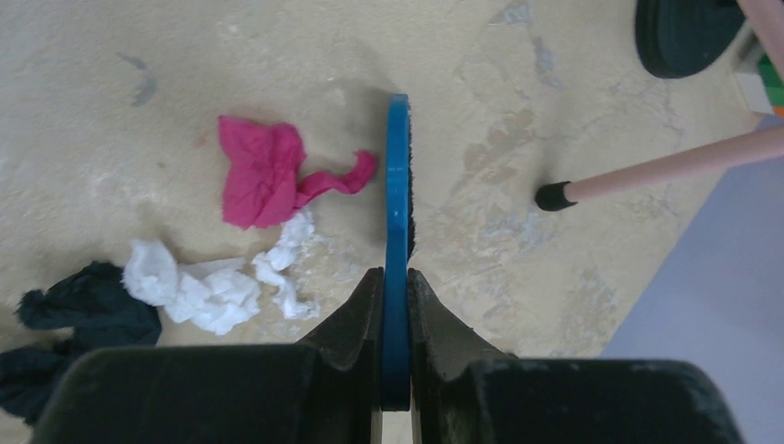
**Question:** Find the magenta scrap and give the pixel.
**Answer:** [263, 176]

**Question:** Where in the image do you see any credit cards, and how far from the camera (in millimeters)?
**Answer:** Not found

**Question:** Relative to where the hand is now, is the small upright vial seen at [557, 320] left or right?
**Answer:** No small upright vial visible

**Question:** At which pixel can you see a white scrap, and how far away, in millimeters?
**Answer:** [208, 287], 201 millimetres

